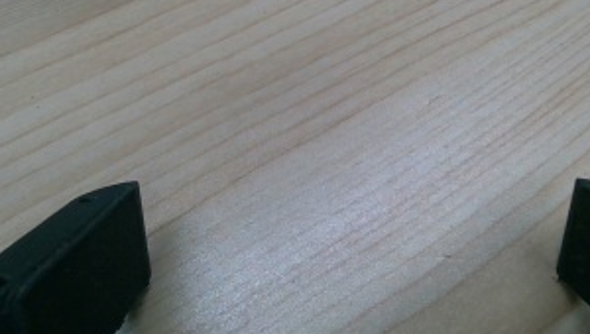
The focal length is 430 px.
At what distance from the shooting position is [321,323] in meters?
0.083

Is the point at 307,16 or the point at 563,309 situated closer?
the point at 563,309

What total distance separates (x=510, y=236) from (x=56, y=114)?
0.110 m

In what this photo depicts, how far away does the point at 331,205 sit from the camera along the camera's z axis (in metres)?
0.095

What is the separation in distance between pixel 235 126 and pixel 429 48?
5.7 centimetres

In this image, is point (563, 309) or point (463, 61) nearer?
point (563, 309)

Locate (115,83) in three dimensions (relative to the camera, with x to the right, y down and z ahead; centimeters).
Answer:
(-4.6, -2.2, 11.1)

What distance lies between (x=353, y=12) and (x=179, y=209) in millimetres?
74

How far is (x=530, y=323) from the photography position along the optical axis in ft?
0.266

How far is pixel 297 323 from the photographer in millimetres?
83

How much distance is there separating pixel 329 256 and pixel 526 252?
4.1 cm

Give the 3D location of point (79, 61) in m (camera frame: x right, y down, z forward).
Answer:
(-0.057, -0.028, 0.115)

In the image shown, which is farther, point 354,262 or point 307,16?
point 307,16

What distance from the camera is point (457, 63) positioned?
0.372 feet

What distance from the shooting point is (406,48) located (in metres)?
0.116

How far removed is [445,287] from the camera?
0.279ft

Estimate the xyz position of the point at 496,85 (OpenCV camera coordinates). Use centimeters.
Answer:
(5.3, -2.1, 11.0)

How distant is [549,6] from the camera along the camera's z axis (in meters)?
0.123

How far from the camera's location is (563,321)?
0.081 meters
